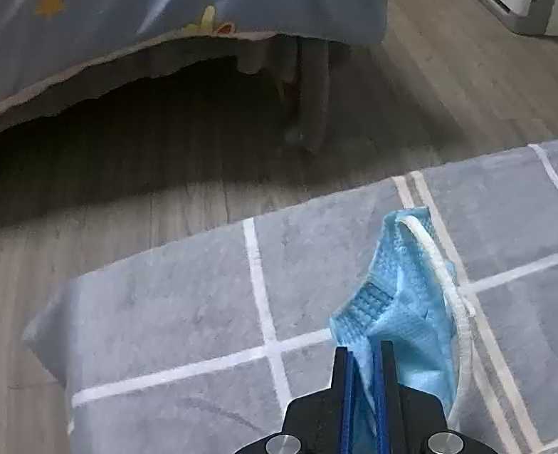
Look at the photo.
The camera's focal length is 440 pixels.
Which has the larger distance to the camera, the face mask at (402, 308) or point (76, 293)? -> It's point (76, 293).
I'd like to know the distance between the face mask at (402, 308) and point (154, 137). -> Somewhere around 70.8 cm.
Tell me how far into the scene point (432, 149) sits, measured from the camera. -> The depth is 66.0 cm.
At what distance from the camera does point (144, 313) appear? -> Point (144, 313) sits about 28.3 cm away.
